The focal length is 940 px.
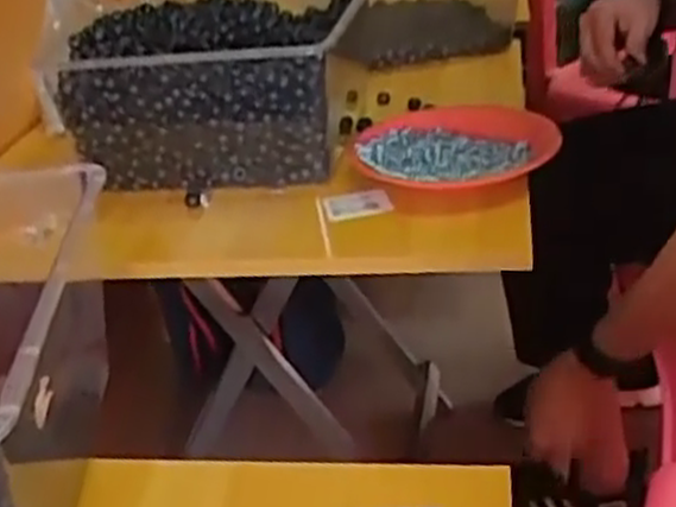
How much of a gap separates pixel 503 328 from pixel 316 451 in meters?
0.443

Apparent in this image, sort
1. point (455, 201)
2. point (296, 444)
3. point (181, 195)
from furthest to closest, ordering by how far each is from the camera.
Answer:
point (296, 444), point (181, 195), point (455, 201)

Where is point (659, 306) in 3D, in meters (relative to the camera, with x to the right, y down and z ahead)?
(0.283, 0.047, 0.839)

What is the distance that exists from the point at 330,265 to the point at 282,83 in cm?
18.0

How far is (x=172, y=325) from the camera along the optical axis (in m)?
1.313

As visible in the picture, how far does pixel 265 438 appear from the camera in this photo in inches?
43.37

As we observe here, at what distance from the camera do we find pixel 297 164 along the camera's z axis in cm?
89.7

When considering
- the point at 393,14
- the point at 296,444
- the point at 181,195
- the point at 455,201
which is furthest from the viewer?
the point at 393,14

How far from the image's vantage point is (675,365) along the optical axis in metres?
1.035

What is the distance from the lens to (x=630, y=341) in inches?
33.61

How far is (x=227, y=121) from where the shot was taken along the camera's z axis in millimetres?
879

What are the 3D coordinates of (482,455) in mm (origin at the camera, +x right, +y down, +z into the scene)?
(205, 287, 1338)

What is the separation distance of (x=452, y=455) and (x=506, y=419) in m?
0.092

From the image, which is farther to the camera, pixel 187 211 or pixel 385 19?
pixel 385 19

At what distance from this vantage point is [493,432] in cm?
132.0

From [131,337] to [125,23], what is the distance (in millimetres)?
482

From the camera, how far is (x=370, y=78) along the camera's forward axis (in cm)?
115.1

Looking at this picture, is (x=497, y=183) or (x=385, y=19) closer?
(x=497, y=183)

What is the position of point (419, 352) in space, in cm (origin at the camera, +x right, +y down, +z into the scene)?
(12.9, 15.6, 149.0)

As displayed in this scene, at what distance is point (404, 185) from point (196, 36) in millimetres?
353

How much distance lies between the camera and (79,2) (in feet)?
4.041

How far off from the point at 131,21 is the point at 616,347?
1.924 ft
